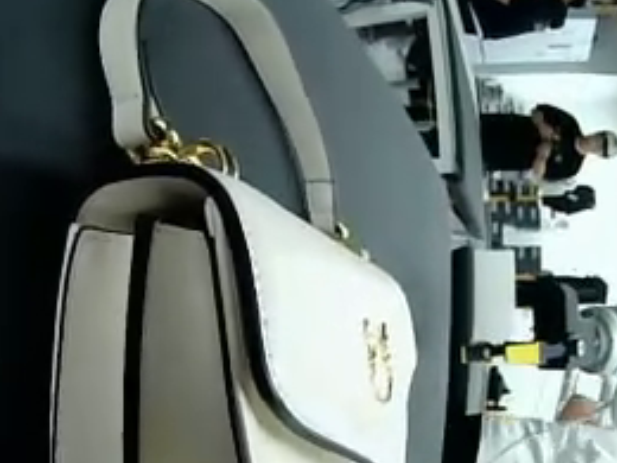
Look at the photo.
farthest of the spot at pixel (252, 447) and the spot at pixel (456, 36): the spot at pixel (456, 36)
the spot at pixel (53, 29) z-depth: 13 centimeters
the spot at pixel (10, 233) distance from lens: 11 centimeters
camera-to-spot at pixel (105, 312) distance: 12 centimeters
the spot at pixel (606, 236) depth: 432 centimeters
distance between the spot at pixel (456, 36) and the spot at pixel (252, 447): 209 centimeters
